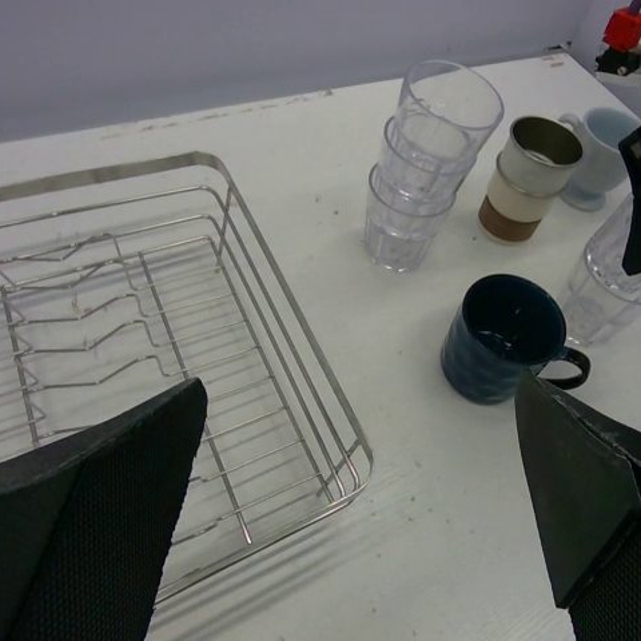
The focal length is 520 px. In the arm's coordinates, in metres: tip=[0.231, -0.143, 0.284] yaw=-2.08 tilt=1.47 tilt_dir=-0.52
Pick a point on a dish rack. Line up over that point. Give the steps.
Dish rack: at (111, 283)
Spot straight below the gripper: (311, 584)
Error right in the picture ≈ -0.202 m
Error up in the picture ≈ 0.240 m
Picture right, in the arm's axes = (cos(yaw), sin(yaw)) = (cos(-2.08), sin(-2.08)) = (-0.487, -0.873)
Picture up, in the arm's axes = (-sin(yaw), cos(yaw)) = (0.873, -0.487)
Move = error right * picture right + error up * picture up = -0.202 * (-0.487, -0.873) + 0.240 * (0.873, -0.487) = (0.308, 0.059) m
New position = tip + move = (0.231, -0.143) + (0.308, 0.059) = (0.539, -0.084) m
Distance to move = sqrt(0.308^2 + 0.059^2) = 0.314 m
Lined up to begin with (within 0.02 m)? 0.314 >= 0.02, so no
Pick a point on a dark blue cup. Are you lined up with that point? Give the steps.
Dark blue cup: at (506, 333)
Spot straight below the gripper: (311, 584)
Error right in the picture ≈ 0.163 m
Error up in the picture ≈ 0.215 m
Picture right, in the arm's axes = (cos(yaw), sin(yaw)) = (cos(-2.08), sin(-2.08)) = (-0.487, -0.873)
Picture up, in the arm's axes = (-sin(yaw), cos(yaw)) = (0.873, -0.487)
Move = error right * picture right + error up * picture up = 0.163 * (-0.487, -0.873) + 0.215 * (0.873, -0.487) = (0.108, -0.247) m
New position = tip + move = (0.231, -0.143) + (0.108, -0.247) = (0.339, -0.390) m
Distance to move = sqrt(0.108^2 + (-0.247)^2) = 0.270 m
Lined up (within 0.02 m)? 0.270 >= 0.02, so no
